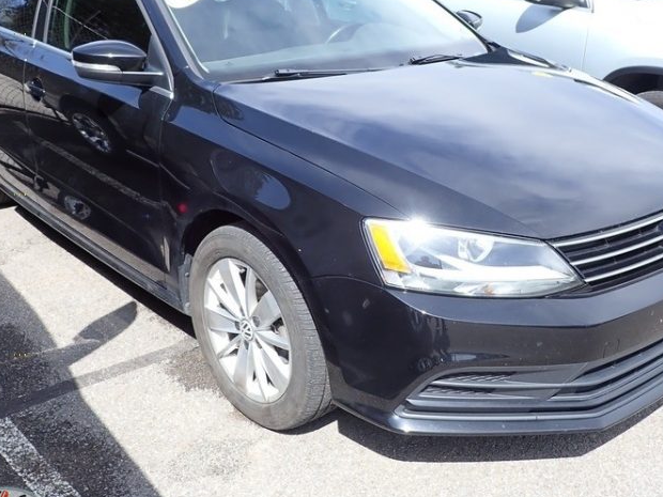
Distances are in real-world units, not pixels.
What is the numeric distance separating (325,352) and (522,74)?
5.26ft

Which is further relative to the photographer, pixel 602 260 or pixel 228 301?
pixel 228 301

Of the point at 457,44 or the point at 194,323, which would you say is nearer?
the point at 194,323

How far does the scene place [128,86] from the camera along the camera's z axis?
3214 mm

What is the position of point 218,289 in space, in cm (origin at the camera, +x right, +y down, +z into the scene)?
(-40, 14, 294)

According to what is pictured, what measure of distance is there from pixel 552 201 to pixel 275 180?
853 millimetres

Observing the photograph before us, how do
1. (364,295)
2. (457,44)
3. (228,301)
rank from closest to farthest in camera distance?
(364,295), (228,301), (457,44)

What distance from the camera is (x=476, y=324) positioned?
2312 mm

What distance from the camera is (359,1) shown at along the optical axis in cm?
376

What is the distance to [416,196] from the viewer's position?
7.87 feet

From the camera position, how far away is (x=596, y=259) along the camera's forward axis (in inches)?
95.6

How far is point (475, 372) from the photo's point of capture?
2382 millimetres

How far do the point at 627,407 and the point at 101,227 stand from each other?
2263mm

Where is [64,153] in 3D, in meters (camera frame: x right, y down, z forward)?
(-1.23, -0.44, 3.72)

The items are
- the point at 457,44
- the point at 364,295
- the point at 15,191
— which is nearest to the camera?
the point at 364,295

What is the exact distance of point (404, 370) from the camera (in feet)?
7.82

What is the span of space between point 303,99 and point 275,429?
1.16m

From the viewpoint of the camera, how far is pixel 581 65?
16.9 ft

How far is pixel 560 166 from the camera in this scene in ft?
8.61

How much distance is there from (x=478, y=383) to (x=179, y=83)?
1.54m

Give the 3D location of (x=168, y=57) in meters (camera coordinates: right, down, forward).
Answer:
(-0.63, -0.73, 3.09)

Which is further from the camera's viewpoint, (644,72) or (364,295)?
(644,72)

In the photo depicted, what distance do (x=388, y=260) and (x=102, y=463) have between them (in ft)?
4.05
